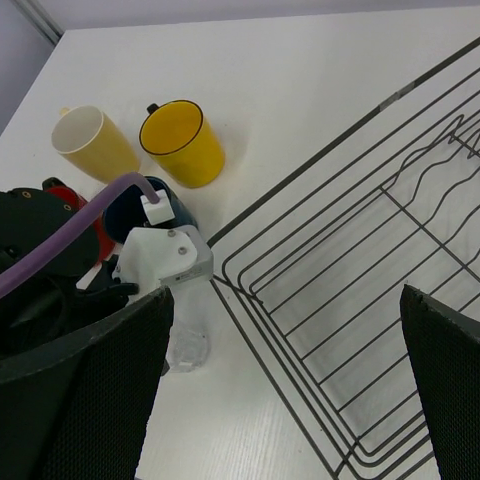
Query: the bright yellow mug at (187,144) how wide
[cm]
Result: Roughly 8.1 centimetres.
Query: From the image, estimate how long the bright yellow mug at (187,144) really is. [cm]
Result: Estimated 12.7 centimetres.
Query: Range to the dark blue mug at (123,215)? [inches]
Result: Estimated at 18.9 inches.
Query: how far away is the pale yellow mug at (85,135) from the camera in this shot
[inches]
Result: Estimated at 21.4 inches.
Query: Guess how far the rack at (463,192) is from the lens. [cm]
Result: Approximately 44.3 centimetres.
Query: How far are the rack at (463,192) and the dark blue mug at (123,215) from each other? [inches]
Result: Roughly 15.9 inches.
